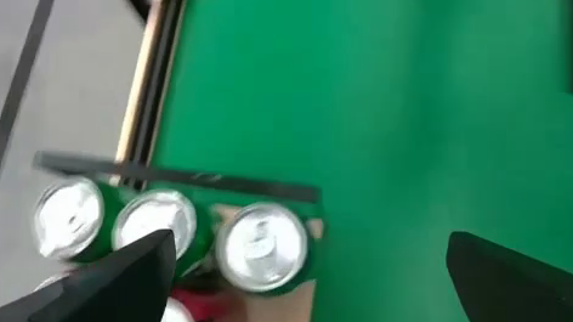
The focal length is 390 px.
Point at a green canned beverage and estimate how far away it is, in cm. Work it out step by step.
Position in the image: (80, 205)
Endpoints: (69, 259), (90, 179)
Size in pixels = sqrt((90 - 69)^2 + (259 - 179)^2) = 83 px
Actual size: about 5.5 cm
Distance = focal length * actual size / size in pixels = 390 * 5.5 / 83 = 25.8 cm
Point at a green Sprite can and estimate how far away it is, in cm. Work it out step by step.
Position in the image: (264, 258)
Endpoints: (215, 249), (307, 249)
Size in pixels = 307 - 215 = 92 px
Actual size: about 5.8 cm
Distance = focal length * actual size / size in pixels = 390 * 5.8 / 92 = 24.6 cm
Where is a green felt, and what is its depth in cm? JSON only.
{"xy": [368, 78], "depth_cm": 43.7}
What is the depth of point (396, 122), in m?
0.421
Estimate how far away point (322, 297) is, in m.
0.392
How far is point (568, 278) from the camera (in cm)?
7.6
